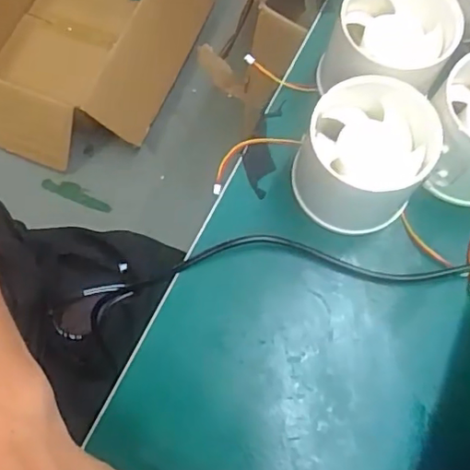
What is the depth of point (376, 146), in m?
0.225
